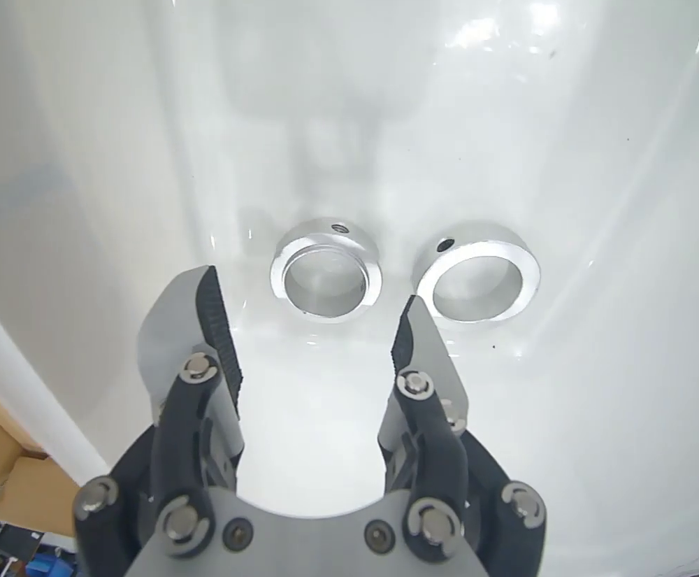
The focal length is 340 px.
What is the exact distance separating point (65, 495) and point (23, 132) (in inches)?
13.85

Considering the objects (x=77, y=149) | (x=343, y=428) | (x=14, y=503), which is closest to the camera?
(x=77, y=149)

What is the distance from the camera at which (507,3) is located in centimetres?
10.1

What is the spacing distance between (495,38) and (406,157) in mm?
43

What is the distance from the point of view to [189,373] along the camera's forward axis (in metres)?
0.079

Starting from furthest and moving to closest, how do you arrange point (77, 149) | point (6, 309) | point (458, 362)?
1. point (458, 362)
2. point (77, 149)
3. point (6, 309)

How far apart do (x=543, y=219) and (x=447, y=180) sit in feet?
0.146

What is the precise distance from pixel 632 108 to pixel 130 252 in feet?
0.687

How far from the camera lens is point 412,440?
76 millimetres

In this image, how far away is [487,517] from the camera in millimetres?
70

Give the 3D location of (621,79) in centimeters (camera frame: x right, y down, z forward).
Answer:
(8.8, -6.8, 11.3)

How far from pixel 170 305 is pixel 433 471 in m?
0.079

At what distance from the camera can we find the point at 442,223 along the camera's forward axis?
0.470ft

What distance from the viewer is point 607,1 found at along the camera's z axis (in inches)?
3.93

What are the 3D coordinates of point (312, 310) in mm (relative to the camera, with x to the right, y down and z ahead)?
(-18, 11, 157)

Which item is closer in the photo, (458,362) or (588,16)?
(588,16)

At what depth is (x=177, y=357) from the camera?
0.084 m

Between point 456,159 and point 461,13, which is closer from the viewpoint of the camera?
point 461,13

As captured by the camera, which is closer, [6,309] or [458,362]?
[6,309]

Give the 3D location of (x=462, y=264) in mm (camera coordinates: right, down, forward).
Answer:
(46, -10, 143)

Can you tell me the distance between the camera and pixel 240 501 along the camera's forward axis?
0.060 m

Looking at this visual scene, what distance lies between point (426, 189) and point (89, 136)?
0.134 m

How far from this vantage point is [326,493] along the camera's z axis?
1.039 feet
